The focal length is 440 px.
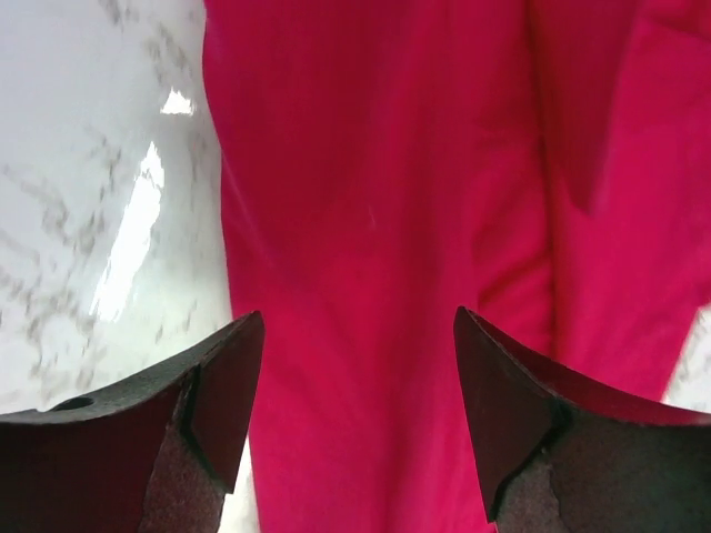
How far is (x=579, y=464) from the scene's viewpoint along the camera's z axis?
0.065 meters

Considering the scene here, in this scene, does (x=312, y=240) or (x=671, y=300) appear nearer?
(x=312, y=240)

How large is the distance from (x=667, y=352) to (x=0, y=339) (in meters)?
0.303

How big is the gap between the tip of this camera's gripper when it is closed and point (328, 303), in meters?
0.028

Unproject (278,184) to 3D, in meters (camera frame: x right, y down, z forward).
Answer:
(-0.029, -0.029, 0.152)

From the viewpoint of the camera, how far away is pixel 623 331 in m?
0.214

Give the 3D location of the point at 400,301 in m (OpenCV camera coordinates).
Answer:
(0.016, 0.014, 0.180)

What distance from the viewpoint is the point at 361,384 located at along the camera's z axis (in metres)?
0.194

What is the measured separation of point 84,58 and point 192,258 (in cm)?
6.9

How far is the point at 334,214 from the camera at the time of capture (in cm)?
16.0

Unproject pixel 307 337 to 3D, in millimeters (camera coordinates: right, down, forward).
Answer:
(-22, 28, 178)

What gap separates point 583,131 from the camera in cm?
16.6

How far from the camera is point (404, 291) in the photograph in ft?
0.583

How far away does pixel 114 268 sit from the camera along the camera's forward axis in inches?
5.99

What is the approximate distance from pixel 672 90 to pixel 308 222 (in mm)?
156

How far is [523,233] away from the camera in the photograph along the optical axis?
184 millimetres

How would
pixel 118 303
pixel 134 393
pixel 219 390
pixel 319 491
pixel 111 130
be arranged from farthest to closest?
1. pixel 319 491
2. pixel 118 303
3. pixel 111 130
4. pixel 219 390
5. pixel 134 393

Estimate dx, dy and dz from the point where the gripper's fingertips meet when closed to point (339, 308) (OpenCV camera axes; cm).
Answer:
(-0.7, -0.3, 2.8)

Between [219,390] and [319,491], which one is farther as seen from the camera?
[319,491]

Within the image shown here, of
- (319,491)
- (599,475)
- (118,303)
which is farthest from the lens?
(319,491)

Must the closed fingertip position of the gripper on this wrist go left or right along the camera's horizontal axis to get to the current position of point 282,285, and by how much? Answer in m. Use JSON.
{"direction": "left", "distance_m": 0.028}

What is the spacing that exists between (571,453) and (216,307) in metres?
0.135

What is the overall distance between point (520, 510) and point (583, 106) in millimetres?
142

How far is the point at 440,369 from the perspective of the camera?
192 mm

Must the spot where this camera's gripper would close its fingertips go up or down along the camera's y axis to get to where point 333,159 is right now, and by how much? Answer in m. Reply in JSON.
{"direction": "up", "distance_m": 0.057}

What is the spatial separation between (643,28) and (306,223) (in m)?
0.144

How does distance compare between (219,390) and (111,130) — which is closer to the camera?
(219,390)
